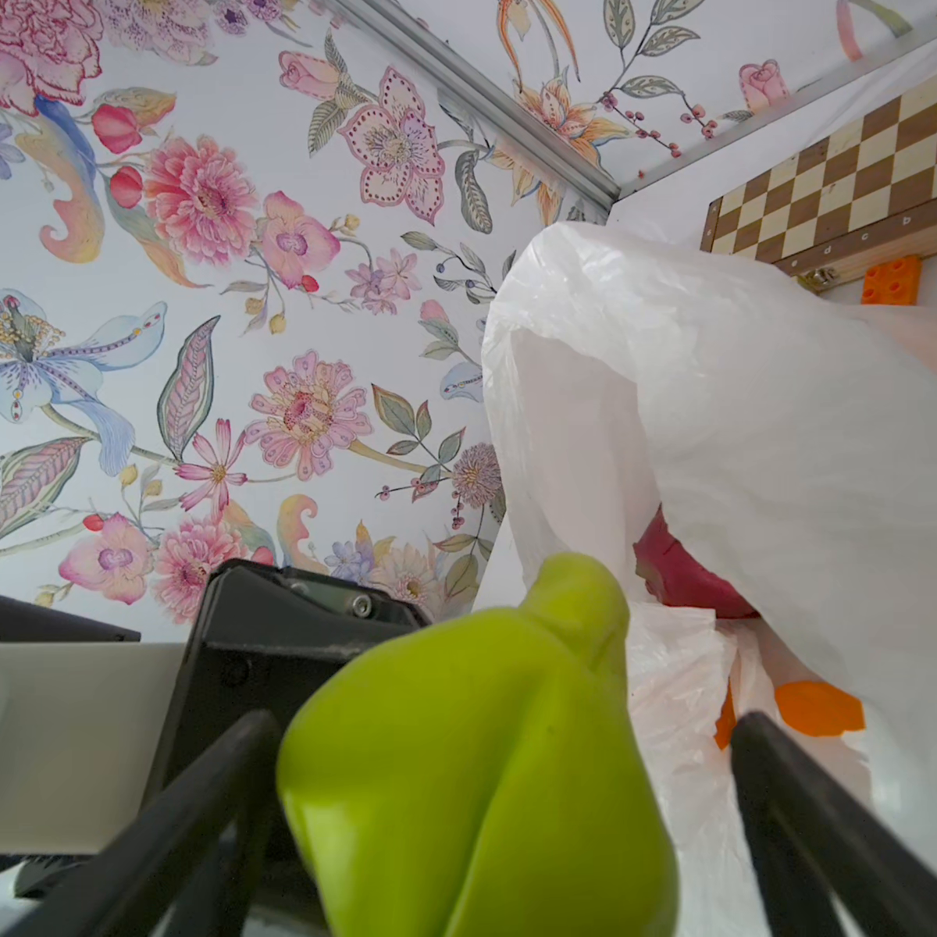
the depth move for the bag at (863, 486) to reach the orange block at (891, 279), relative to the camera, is farther
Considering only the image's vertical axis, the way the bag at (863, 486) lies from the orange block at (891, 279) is down.
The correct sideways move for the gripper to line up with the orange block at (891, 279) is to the right.
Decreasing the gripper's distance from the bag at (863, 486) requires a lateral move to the right.
